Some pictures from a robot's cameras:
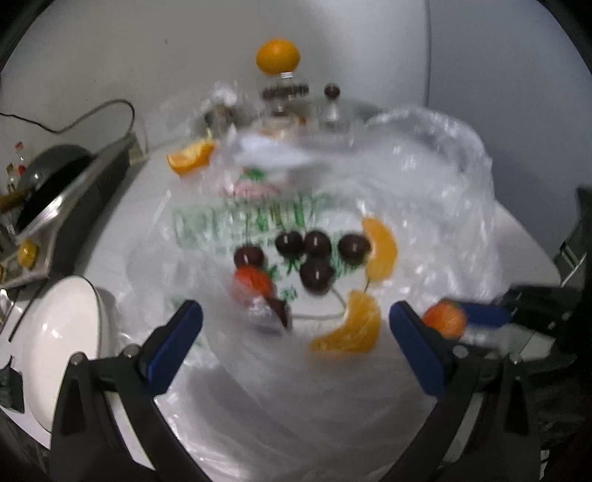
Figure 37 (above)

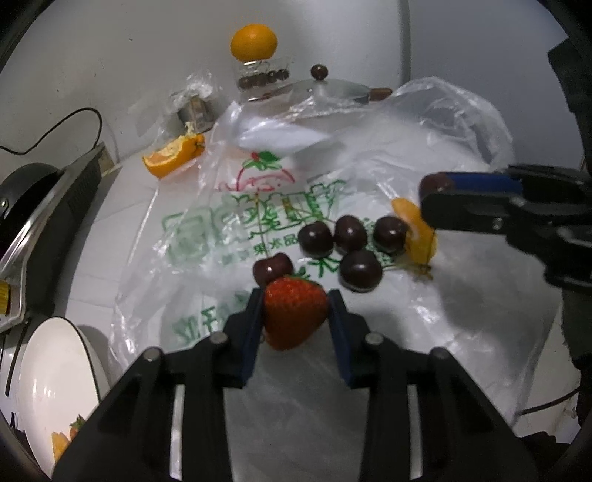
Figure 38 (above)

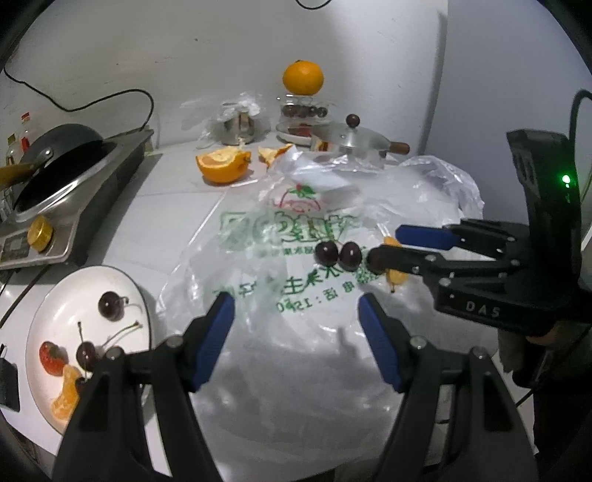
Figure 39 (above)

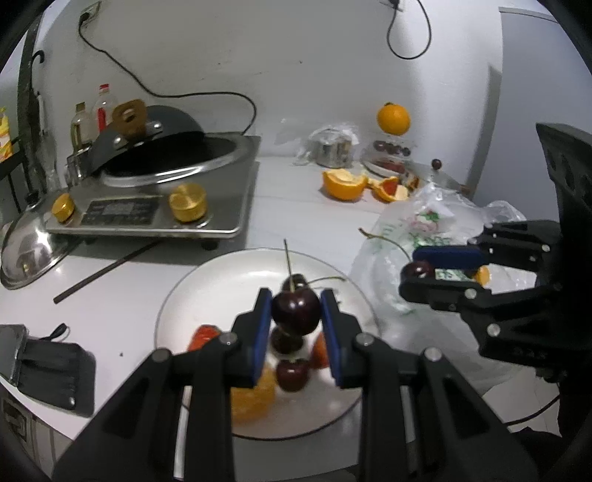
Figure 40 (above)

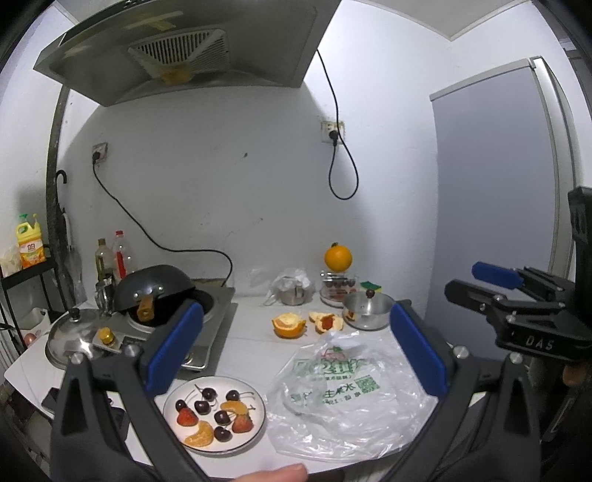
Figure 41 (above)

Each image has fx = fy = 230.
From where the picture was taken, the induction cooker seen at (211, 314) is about 53 cm away.
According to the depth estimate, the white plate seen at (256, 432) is 25 cm from the camera.
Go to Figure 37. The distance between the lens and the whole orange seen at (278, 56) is 35 cm.
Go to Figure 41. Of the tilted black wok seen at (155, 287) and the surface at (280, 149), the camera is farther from the surface at (280, 149).
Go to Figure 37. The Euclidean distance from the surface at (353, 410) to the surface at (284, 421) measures 4 cm.
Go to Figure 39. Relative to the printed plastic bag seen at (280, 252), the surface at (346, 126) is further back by 15 cm.
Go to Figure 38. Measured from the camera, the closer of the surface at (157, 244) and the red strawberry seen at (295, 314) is the red strawberry seen at (295, 314).
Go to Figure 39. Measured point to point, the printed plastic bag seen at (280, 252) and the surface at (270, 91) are 51 cm apart.
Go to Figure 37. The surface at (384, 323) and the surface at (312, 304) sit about 6 cm from each other.
